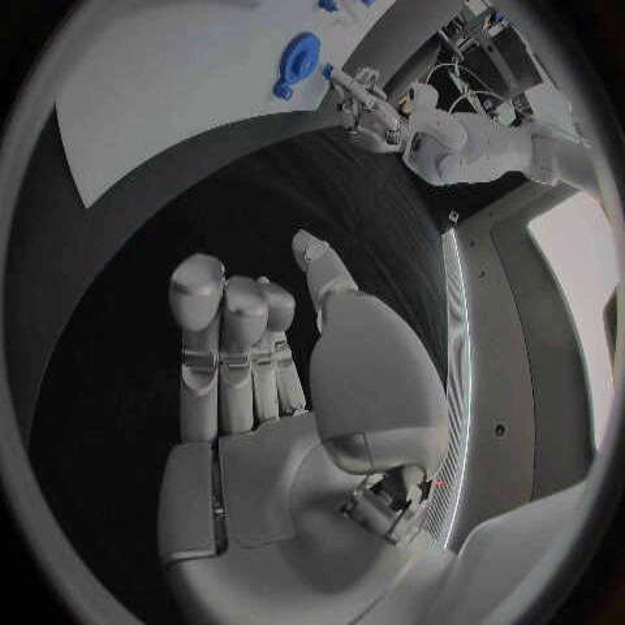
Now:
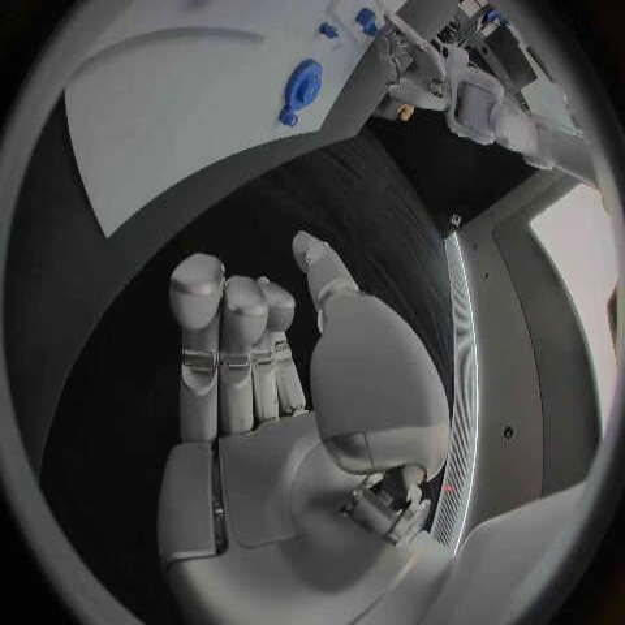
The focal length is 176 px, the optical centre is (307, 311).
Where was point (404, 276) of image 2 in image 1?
[400, 268]
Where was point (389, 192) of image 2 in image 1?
[388, 183]
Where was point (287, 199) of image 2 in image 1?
[283, 184]
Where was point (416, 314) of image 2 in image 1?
[410, 307]
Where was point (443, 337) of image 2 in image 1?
[439, 337]
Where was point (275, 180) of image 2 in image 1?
[271, 164]
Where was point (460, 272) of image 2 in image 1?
[456, 269]
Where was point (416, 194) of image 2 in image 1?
[414, 188]
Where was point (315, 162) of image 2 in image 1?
[313, 148]
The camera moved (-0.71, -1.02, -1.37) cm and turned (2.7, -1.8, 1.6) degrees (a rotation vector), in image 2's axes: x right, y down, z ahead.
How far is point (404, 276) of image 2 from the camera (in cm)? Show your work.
Same point in image 1: (400, 268)
Lens distortion: too large to triangulate
Depth ≈ 129.5 cm
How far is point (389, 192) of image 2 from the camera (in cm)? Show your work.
Same point in image 1: (388, 183)
Lens distortion: too large to triangulate
Depth ≈ 153.7 cm
